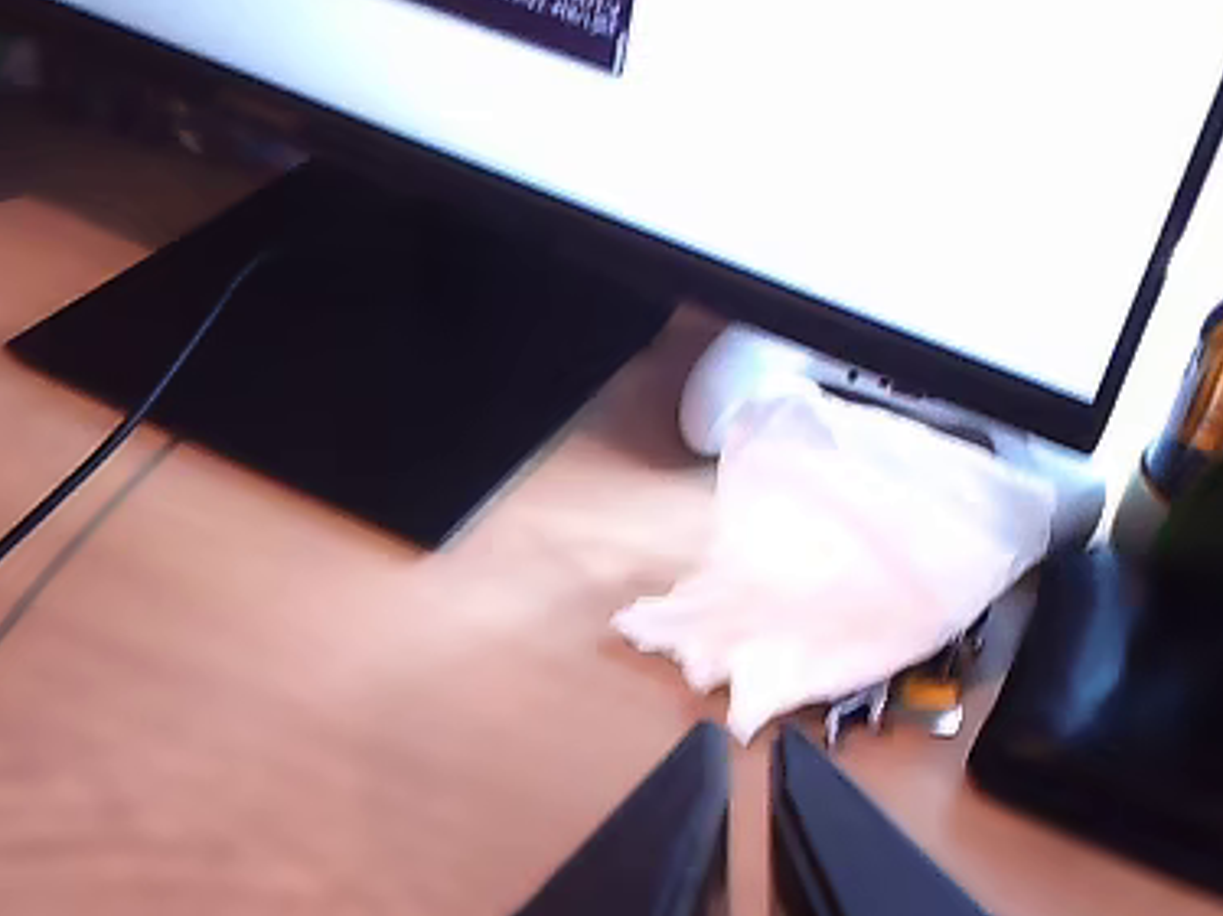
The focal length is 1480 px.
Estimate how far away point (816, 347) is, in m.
0.43
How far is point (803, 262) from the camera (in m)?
0.42
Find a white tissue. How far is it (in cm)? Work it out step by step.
Pixel: (865, 539)
Opposite edges: (741, 735), (922, 429)
Size in the image = √((922 - 741)² + (735 - 429)²) = 356 px
Physical size ≈ 11.3 cm
Distance = focal length · physical size / size in the image = 1480 · 11.3 / 356 = 47.0 cm
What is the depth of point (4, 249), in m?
0.60
